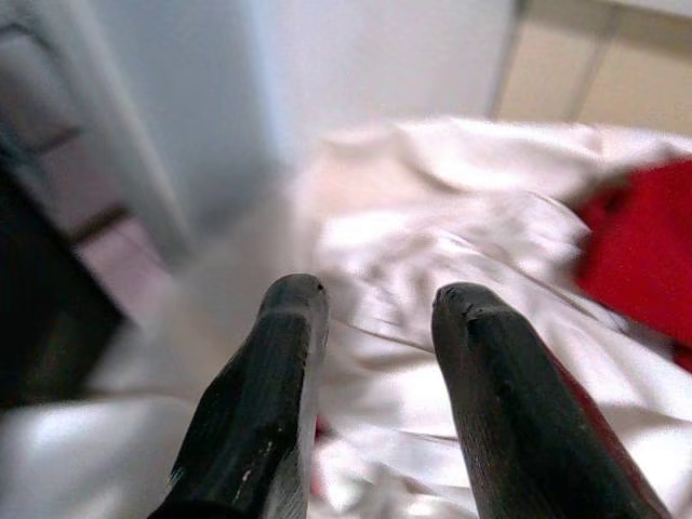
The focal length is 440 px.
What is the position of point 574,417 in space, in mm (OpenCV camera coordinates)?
(31, 22, 59)

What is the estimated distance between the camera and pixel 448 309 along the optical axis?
90 mm

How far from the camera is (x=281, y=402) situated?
66mm

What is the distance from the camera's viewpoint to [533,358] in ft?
0.220

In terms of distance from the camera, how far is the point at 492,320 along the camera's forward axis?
76 millimetres

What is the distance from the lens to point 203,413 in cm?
6.5

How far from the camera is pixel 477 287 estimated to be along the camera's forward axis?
3.69 inches

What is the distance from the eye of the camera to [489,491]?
0.223 ft

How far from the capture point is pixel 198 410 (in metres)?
0.065

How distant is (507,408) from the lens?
0.063 meters
